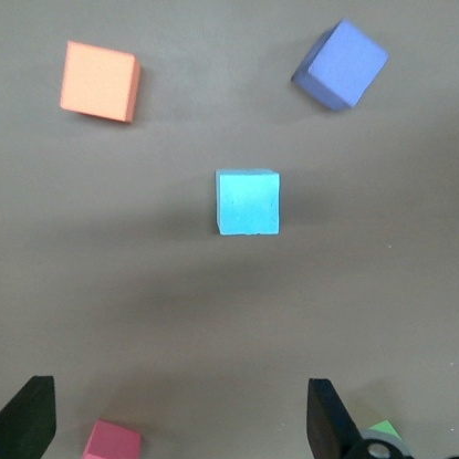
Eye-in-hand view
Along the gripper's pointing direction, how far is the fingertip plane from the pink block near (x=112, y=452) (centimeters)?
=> About 30.8 cm
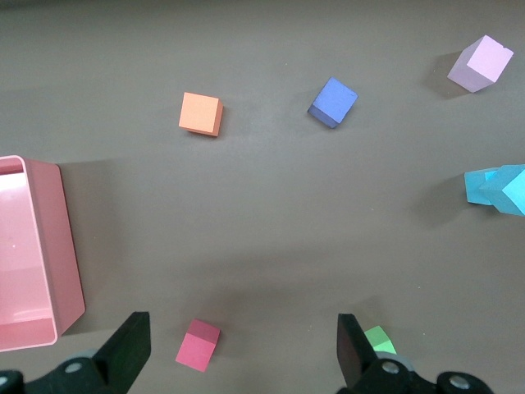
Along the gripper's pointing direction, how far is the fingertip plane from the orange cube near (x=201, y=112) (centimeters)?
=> About 39.7 cm
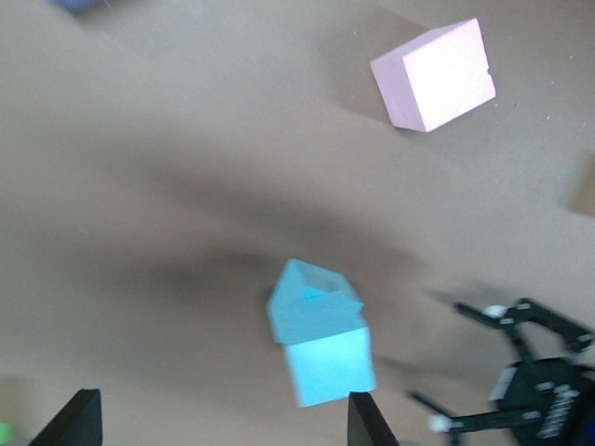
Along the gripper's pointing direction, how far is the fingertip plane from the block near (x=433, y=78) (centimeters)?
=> About 16.1 cm
